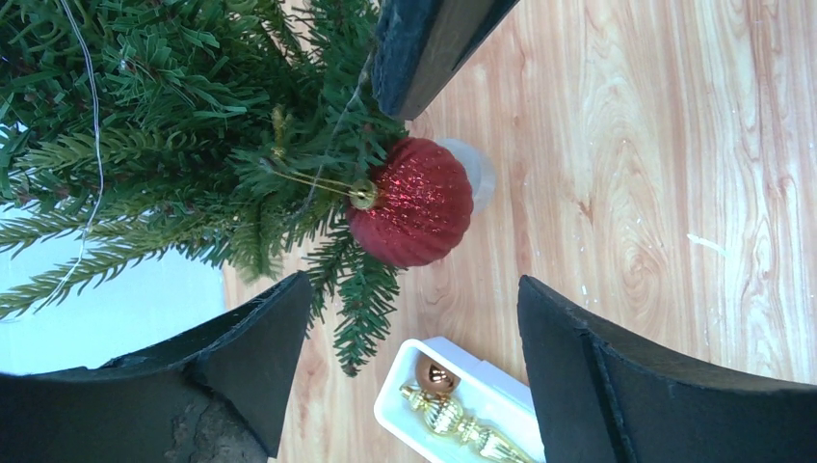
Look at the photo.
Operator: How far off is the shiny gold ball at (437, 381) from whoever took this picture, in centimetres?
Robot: 41.3 centimetres.
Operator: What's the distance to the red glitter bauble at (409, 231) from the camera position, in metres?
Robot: 0.155 metres.
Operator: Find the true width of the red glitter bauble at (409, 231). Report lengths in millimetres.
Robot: 42 millimetres.
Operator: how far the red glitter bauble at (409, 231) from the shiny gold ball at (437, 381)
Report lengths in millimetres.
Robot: 298 millimetres.
